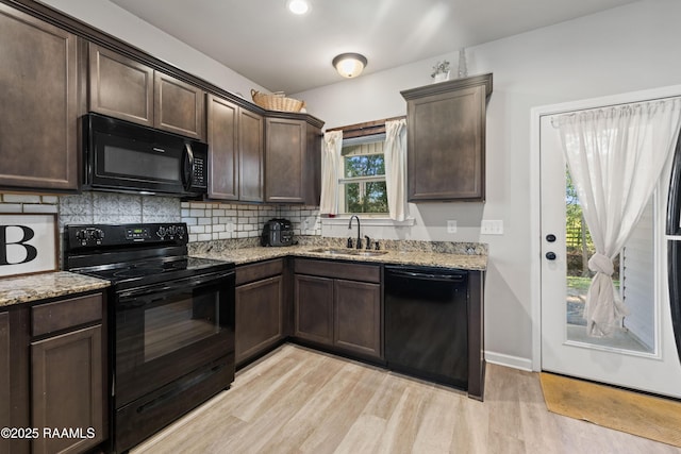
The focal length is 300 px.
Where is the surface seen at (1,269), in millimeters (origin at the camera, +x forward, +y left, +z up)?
(1652, 1886, -237)

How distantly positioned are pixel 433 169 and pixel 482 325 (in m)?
1.31

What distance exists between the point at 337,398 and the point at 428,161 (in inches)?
79.7

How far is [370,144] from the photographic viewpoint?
10.9ft

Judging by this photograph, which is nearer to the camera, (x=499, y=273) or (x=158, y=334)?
(x=158, y=334)

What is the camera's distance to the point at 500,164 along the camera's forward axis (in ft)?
8.57

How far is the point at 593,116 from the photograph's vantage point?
226cm

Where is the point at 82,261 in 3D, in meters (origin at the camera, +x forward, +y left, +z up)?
(1.93, 1.68, -0.22)

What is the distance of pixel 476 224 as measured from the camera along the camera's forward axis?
2707 mm

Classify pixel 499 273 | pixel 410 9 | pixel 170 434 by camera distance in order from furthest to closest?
pixel 499 273, pixel 410 9, pixel 170 434

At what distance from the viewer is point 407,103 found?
2.72m

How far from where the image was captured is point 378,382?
2.34m

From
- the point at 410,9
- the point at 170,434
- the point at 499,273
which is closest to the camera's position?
the point at 170,434

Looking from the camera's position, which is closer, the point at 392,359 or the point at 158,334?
the point at 158,334

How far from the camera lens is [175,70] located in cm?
221

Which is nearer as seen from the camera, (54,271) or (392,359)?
(54,271)

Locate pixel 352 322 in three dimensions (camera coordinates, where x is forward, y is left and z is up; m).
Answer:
(2.59, -0.11, -0.84)

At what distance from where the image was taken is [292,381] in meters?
2.34

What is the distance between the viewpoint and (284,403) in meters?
2.06

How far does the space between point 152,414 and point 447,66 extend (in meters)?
3.39

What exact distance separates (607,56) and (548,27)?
1.65 ft

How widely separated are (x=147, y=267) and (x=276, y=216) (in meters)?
1.90

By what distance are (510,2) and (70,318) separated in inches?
132
